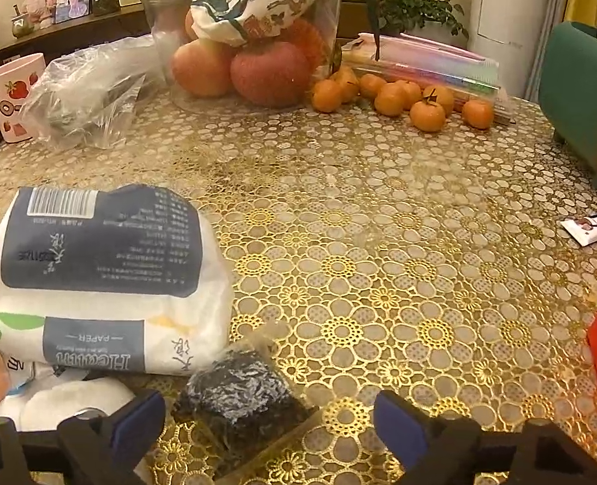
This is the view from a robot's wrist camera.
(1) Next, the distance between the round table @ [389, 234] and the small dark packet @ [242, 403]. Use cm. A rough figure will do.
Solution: 16 centimeters.
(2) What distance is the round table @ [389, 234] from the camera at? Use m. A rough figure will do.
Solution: 0.26 meters.
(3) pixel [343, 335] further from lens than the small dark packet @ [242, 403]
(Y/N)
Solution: Y.
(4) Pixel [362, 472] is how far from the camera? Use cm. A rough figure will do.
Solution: 15 centimeters.
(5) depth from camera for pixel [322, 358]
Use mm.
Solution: 189 millimeters.
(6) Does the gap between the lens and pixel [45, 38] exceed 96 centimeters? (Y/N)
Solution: Y.
